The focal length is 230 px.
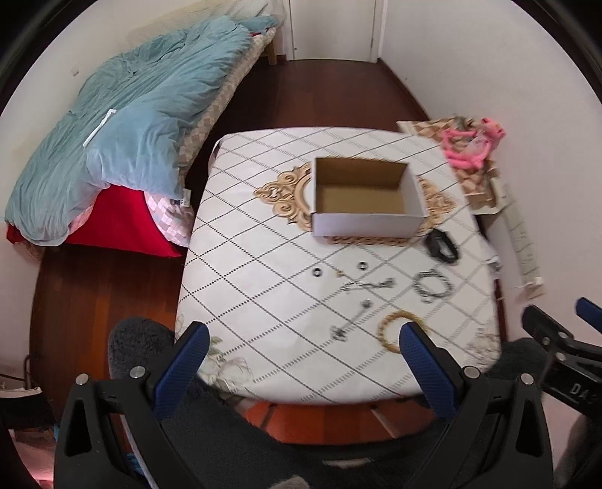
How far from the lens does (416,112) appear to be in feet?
4.12

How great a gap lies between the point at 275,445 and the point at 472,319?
0.37 meters

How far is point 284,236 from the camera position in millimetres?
386

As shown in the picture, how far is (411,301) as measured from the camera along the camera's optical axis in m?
0.33

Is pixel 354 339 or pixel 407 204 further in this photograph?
pixel 407 204

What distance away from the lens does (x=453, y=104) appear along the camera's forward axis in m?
0.82

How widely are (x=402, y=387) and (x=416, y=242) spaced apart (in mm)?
244

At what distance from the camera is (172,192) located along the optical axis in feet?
1.48

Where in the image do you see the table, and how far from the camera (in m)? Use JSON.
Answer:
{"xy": [241, 286], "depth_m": 0.353}

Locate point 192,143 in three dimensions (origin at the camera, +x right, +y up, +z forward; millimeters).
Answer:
(-313, 317, 546)

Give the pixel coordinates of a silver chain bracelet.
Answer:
(433, 285)

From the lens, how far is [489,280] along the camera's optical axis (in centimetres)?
33.4

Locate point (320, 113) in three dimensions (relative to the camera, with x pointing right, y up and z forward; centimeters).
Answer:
(11.3, 89.6, 125.0)

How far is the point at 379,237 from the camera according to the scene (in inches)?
14.88

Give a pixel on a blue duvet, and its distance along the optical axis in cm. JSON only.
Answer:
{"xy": [124, 128], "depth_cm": 34.5}

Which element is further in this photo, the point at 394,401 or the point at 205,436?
the point at 394,401

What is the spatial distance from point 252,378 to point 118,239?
0.66 meters

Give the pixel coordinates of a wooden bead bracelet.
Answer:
(391, 331)

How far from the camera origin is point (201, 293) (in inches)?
13.73

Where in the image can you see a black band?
(441, 245)

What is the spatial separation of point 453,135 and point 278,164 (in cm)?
83.4

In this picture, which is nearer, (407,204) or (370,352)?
(370,352)
